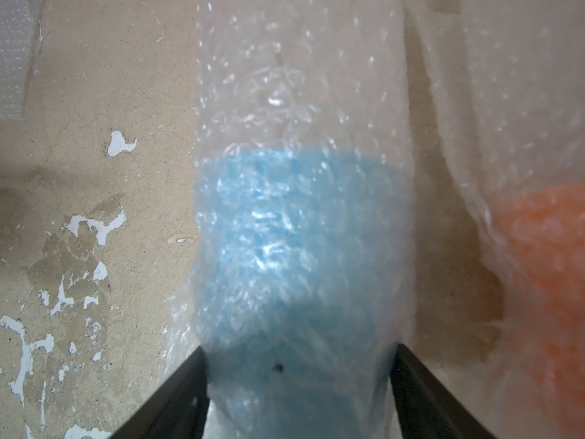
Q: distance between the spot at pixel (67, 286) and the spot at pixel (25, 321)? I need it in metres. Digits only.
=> 0.054
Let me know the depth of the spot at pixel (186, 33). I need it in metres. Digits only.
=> 0.201
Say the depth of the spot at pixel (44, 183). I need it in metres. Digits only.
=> 0.231
